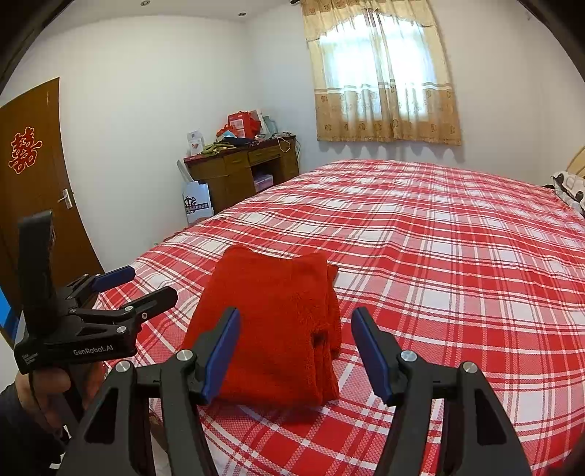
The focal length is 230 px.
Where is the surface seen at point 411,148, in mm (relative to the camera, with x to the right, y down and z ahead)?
(1136, -997, 1787)

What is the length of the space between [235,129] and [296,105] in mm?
758

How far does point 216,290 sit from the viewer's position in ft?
0.919

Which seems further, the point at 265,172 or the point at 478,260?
the point at 265,172

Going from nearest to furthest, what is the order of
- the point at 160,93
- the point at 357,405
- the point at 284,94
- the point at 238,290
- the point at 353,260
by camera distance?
the point at 357,405 < the point at 238,290 < the point at 353,260 < the point at 160,93 < the point at 284,94

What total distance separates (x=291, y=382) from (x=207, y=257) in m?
0.354

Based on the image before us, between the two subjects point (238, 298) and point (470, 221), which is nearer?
point (238, 298)

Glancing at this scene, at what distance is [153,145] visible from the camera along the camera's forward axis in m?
1.584

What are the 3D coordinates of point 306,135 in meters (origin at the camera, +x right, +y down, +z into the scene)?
(0.140, -1.338, 2.323)

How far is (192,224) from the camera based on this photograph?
205.1cm

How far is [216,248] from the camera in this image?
0.481 m

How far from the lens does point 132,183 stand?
4.981 ft

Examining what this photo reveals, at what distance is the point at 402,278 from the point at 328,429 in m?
0.236

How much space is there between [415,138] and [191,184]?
2.171m

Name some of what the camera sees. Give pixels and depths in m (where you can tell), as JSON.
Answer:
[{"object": "cluttered wooden desk", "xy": [241, 176], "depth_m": 1.854}, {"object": "brown door", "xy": [33, 176]}, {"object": "white paper bag", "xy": [197, 205], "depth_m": 1.966}]

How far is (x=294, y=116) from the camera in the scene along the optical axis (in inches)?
89.60

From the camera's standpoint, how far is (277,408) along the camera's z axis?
0.179m

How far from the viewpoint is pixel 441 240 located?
0.379m
